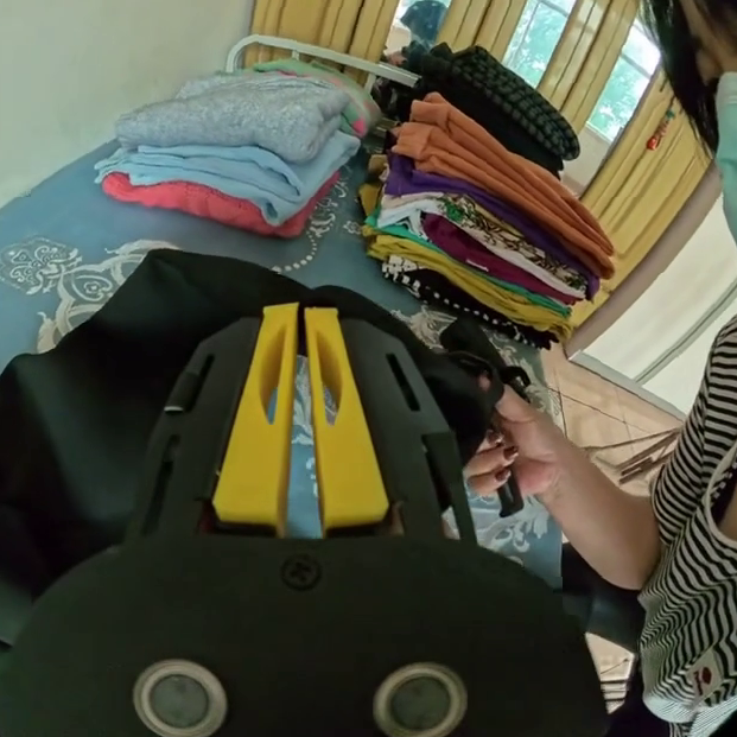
From the viewpoint of this photo, the surface at (300, 488) is 26.2 centimetres away.
The depth of the surface at (353, 424) is 8.2 centimetres.
Along the camera's viewing axis, the surface at (433, 316) is 43.6 centimetres out.
From where the picture was taken, the surface at (25, 228) is about 24.7 centimetres away.
In this photo, of the surface at (70, 271) and the surface at (588, 275), the one closer to the camera is the surface at (70, 271).
The straight-line distance between the surface at (241, 31) and the surface at (588, 275) is 106.3 centimetres.
The depth of the surface at (241, 31) is 58.0 centimetres.
